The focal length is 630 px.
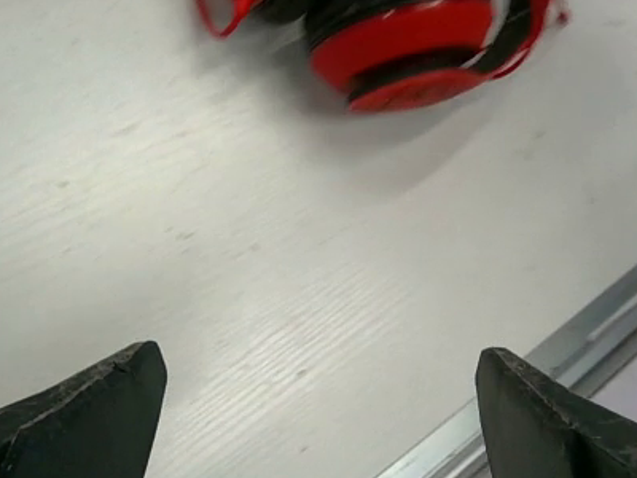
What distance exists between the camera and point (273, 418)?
0.300 metres

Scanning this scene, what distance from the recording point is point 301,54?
1.074ft

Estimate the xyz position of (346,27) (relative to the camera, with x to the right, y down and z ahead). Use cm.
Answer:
(1.2, -8.7, 26.5)

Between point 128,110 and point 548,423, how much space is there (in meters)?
0.249

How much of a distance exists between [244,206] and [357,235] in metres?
0.061

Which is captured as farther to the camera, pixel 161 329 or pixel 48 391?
pixel 161 329

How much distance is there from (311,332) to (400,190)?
0.091 m

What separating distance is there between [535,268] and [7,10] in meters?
0.300

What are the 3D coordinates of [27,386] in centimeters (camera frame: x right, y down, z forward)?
(-12.3, 6.3, 26.4)

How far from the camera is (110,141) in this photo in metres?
0.288

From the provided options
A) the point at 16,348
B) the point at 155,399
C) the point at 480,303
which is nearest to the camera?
the point at 155,399

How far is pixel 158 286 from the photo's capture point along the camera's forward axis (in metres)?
0.288

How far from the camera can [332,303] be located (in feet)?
1.042

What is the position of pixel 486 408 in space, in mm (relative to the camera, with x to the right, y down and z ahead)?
(38, 39, 139)

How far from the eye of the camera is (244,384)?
0.297 meters

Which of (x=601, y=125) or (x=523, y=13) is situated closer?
(x=523, y=13)

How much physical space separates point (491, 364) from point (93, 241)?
20.3 centimetres

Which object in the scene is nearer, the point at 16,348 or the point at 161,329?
the point at 16,348

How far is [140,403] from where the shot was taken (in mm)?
136

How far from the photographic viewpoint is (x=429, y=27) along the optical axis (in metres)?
0.258

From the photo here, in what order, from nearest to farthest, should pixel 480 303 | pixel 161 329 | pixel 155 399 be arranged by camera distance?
pixel 155 399 → pixel 161 329 → pixel 480 303

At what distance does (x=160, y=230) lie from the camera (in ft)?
0.957

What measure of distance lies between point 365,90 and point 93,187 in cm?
12.8
